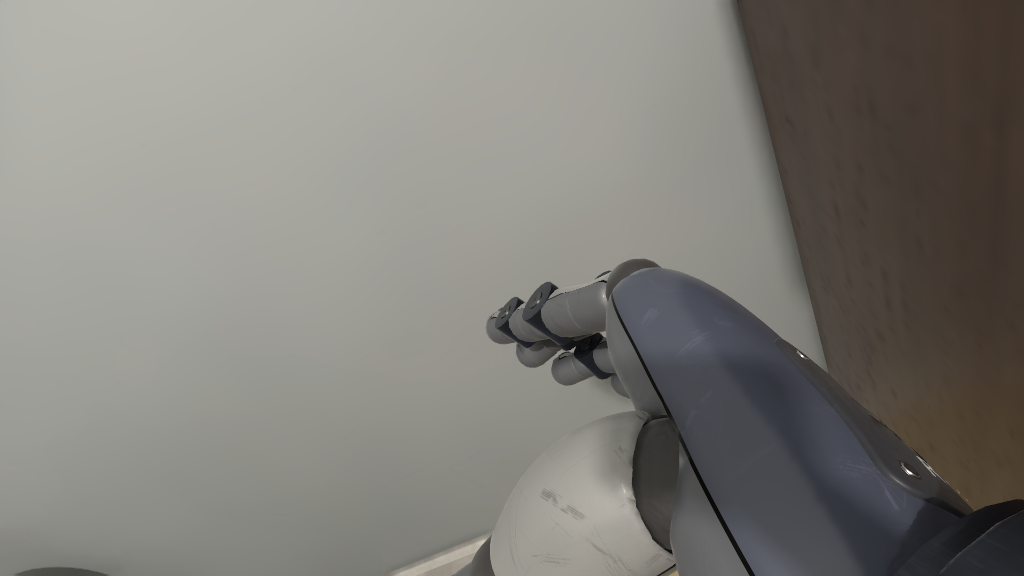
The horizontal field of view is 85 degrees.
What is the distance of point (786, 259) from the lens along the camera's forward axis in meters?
0.591

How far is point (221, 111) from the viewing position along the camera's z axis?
1.402 feet

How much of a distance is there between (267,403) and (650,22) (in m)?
0.548

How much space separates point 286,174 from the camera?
46.5cm

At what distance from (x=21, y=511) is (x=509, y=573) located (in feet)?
2.889

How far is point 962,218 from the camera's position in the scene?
282 mm

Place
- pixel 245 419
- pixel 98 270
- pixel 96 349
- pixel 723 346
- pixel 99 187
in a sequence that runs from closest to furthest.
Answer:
pixel 723 346, pixel 99 187, pixel 98 270, pixel 96 349, pixel 245 419

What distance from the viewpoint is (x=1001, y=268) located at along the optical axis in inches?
10.68

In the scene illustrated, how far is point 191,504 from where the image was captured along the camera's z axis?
28.73 inches

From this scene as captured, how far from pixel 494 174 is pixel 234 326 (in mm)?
305

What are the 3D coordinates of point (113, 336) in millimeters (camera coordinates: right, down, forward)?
(-392, 48, 547)

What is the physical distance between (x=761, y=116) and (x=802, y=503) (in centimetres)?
48.3

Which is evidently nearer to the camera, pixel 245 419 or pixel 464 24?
pixel 464 24

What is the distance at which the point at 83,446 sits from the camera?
0.638m

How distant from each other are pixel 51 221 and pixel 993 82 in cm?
62.7

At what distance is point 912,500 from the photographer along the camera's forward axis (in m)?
0.074

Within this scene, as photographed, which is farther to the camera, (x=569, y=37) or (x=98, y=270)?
(x=98, y=270)

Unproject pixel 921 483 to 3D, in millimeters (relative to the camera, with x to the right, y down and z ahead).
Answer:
(57, 27, 77)

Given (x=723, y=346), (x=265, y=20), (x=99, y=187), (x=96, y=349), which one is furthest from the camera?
(x=96, y=349)

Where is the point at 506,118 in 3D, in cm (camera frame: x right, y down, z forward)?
(-0.5, -14.0, 45.8)

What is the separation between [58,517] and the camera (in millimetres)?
713

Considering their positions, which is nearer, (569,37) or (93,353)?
(569,37)

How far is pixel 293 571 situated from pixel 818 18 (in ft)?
3.157
